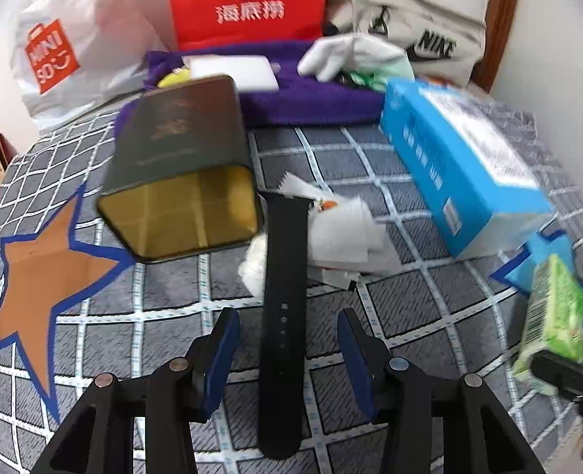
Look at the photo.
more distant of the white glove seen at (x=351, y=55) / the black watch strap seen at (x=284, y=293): The white glove
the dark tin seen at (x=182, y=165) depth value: 0.10m
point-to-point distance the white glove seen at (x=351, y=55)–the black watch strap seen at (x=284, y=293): 0.30m
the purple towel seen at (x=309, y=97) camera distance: 0.20m
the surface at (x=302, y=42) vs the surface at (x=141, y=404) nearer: The surface at (x=141, y=404)
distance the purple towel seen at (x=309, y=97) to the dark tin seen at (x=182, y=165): 0.14m
